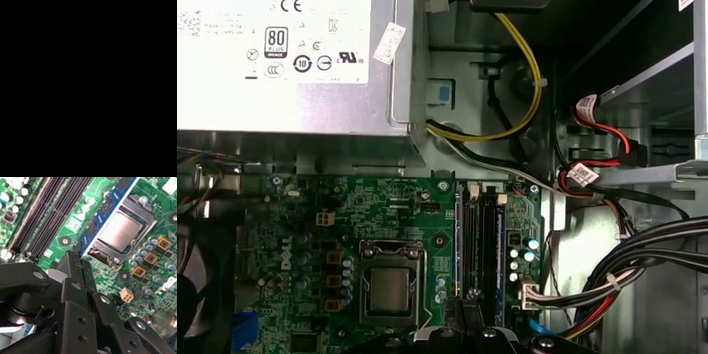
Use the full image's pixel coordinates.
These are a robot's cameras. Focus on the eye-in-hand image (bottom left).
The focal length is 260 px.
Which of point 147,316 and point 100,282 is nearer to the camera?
point 100,282

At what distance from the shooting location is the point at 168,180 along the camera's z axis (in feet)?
0.784

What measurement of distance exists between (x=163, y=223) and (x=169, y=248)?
0.028m

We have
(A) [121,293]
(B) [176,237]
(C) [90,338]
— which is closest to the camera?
(C) [90,338]

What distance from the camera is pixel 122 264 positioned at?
0.272m

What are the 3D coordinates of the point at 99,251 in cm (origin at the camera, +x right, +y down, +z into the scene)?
(1.0, -1.4, 26.2)

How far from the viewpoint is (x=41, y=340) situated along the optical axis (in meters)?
0.082

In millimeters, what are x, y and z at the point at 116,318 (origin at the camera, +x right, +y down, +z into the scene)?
(13, 25, 121)

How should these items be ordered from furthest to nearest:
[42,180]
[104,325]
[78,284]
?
[42,180]
[78,284]
[104,325]

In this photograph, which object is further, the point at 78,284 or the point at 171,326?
the point at 171,326

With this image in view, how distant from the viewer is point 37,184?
22.5 cm

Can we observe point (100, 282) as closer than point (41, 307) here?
No

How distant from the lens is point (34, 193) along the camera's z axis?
227mm

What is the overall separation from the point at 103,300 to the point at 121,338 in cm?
3.6

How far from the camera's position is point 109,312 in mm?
122

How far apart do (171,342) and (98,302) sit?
0.545 ft

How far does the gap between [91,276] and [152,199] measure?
0.417ft

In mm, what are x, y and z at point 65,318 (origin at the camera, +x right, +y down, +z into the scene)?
(-8, 19, 91)

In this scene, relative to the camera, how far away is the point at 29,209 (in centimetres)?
22.8

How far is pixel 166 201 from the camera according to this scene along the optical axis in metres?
0.248

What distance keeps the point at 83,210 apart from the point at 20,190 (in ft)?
0.198

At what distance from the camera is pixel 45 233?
24.6cm

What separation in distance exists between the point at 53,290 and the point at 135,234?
14.9 cm
